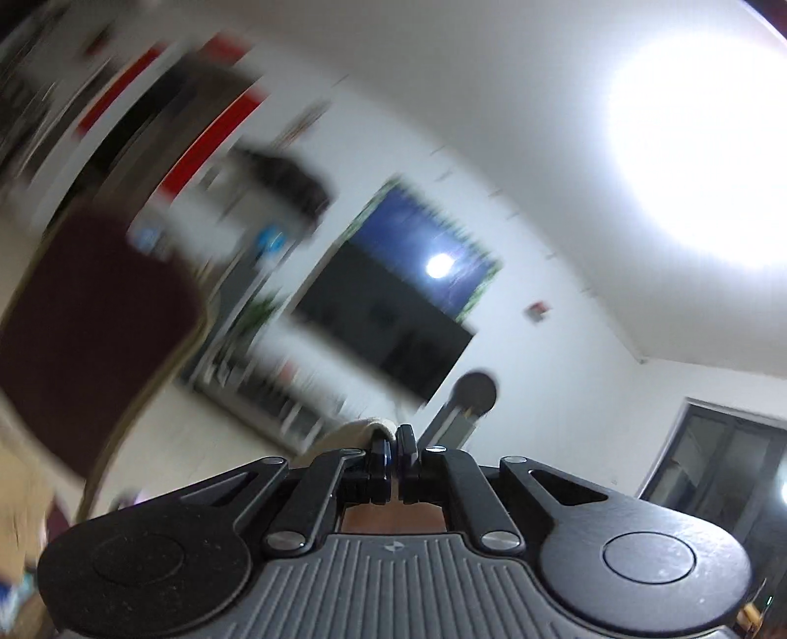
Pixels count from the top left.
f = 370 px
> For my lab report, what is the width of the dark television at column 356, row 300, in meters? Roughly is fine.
0.63 meters
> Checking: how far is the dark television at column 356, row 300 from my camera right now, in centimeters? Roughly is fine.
256 centimeters
